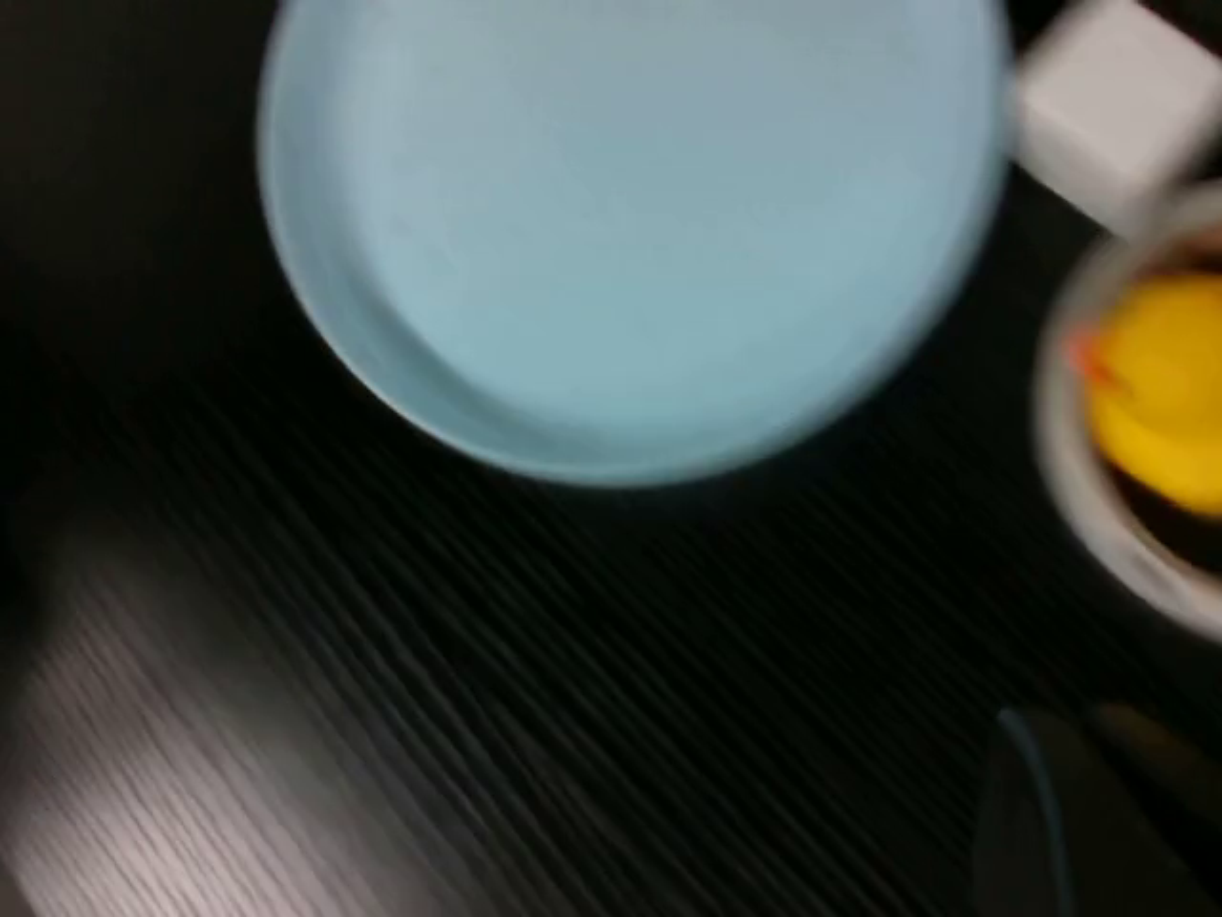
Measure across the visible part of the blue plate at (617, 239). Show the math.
Actual span ≈ 18.2 cm
Edges: (275, 242), (976, 242)
Apparent span = 976 - 275 = 701 px
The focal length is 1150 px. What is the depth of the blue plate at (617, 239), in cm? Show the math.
Distance = focal length × actual span / apparent span = 1150 × 18.2 / 701 = 29.9 cm
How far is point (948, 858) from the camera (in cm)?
26.2
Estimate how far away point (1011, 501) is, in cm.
27.4
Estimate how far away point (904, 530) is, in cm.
27.8
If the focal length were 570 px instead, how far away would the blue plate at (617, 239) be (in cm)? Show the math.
Distance = focal length × actual span / apparent span = 570 × 18.2 / 701 = 14.8 cm
